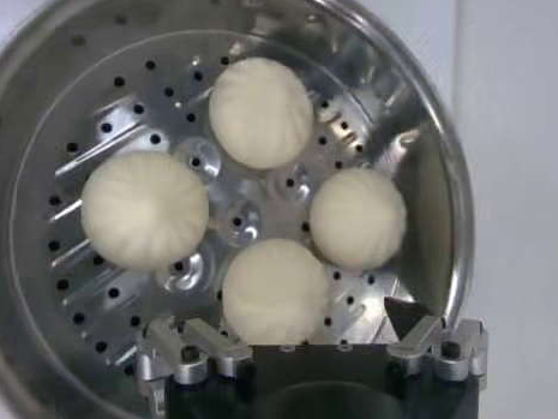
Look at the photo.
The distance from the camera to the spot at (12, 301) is 8.8 inches.
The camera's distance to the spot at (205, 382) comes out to 5.6 inches.
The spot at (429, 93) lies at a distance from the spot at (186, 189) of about 6.8 inches.
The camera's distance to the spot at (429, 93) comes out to 10.5 inches.
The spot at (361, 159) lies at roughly 12.6 inches from the camera.
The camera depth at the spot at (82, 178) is 10.1 inches.
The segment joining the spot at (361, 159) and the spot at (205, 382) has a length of 8.9 inches.
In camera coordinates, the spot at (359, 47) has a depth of 10.8 inches.
